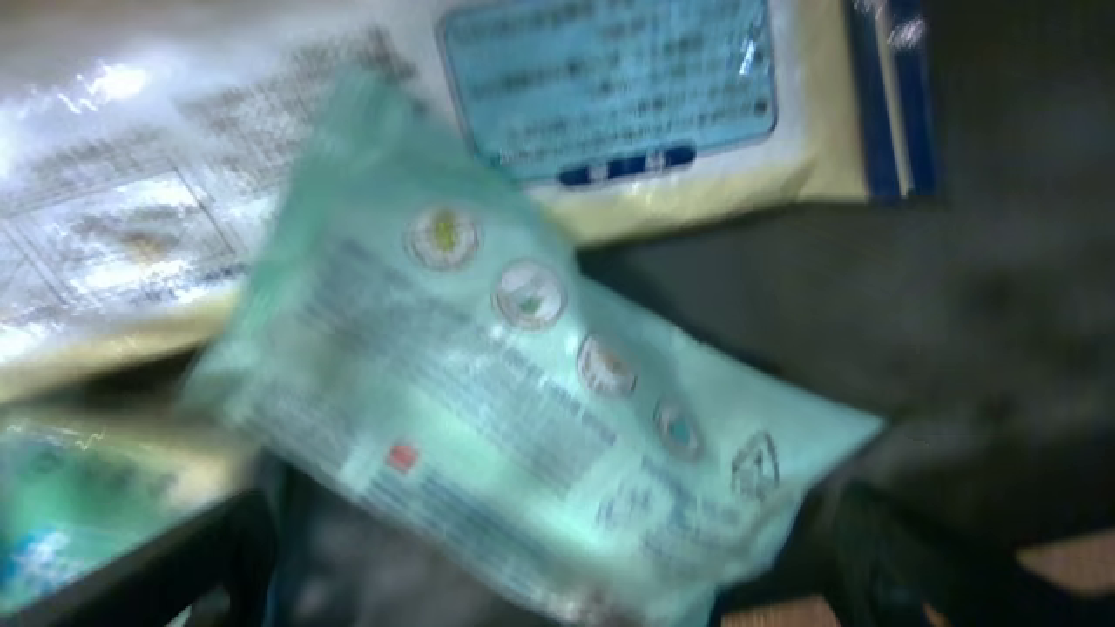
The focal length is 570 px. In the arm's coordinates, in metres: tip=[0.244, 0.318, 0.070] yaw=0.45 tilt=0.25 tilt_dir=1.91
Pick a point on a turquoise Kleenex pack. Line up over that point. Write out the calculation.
Turquoise Kleenex pack: pixel (493, 401)
Going straight down, the gripper lands at: (552, 471)
Offset right in the image ≈ -0.011 m
Offset up in the image ≈ 0.014 m
Image right, in the arm's axes = (cos(yaw), sin(yaw)) = (cos(0.45), sin(0.45)) = (0.900, 0.435)
Image up, in the arm's axes = (-sin(yaw), cos(yaw)) = (-0.435, 0.900)
Move = offset right · image right + offset up · image up = -0.011 · (0.900, 0.435) + 0.014 · (-0.435, 0.900) = (-0.016, 0.008) m
New position = tip + move = (0.244, 0.318) + (-0.016, 0.008) = (0.228, 0.326) m
Distance to move = √((-0.016)² + 0.008²) = 0.018 m
Lined up to begin with (within 0.02 m)? 0.018 < 0.02, so yes
